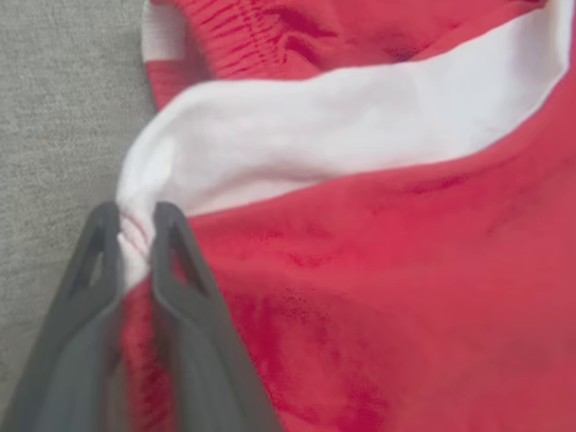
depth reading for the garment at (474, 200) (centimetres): 18
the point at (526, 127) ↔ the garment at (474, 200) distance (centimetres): 4
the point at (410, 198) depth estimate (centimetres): 16
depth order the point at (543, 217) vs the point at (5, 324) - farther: point at (543, 217)
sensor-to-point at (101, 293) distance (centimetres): 8
